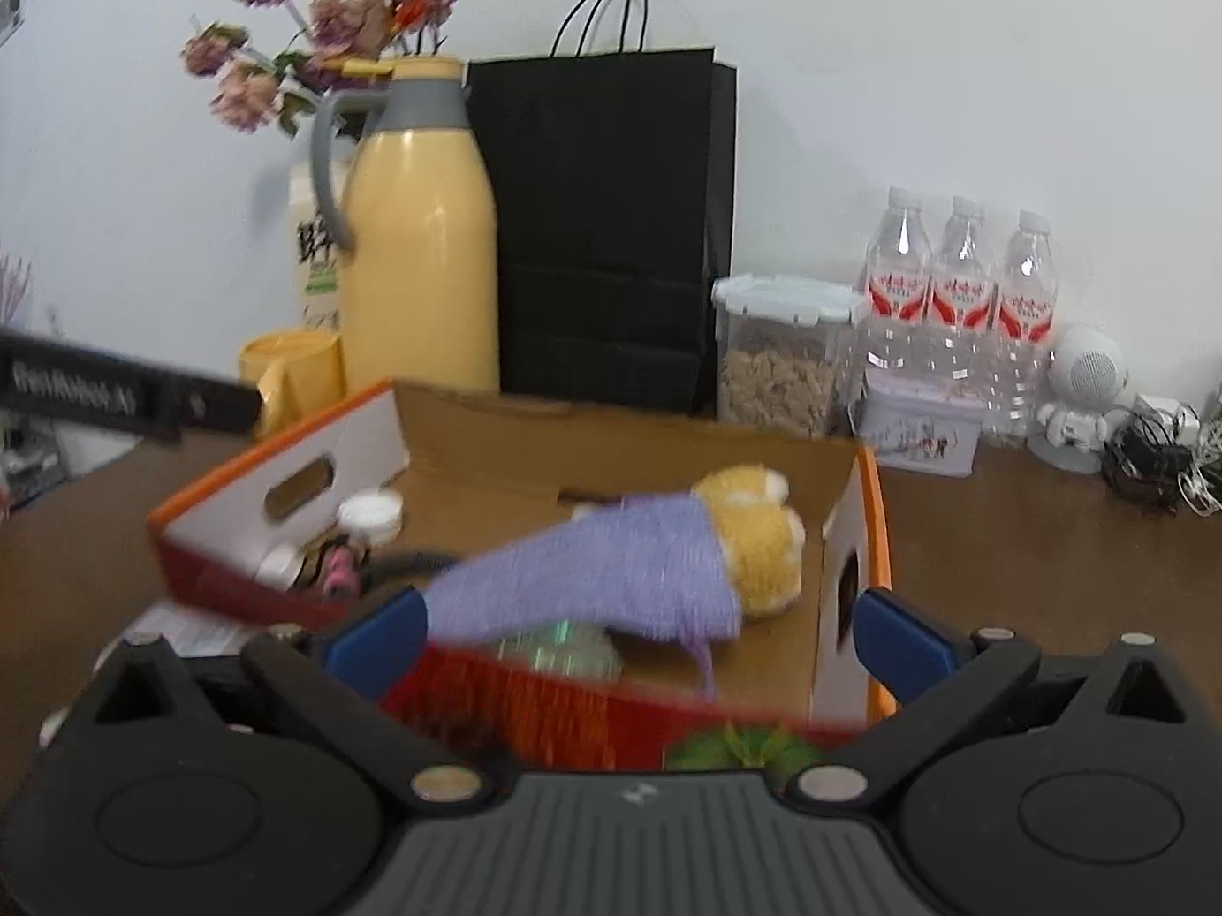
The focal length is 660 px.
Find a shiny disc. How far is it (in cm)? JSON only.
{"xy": [567, 647], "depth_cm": 23.9}
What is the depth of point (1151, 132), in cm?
44.9
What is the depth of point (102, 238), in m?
0.961
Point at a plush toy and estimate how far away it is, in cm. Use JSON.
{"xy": [641, 567], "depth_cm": 27.6}
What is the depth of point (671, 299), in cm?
55.4
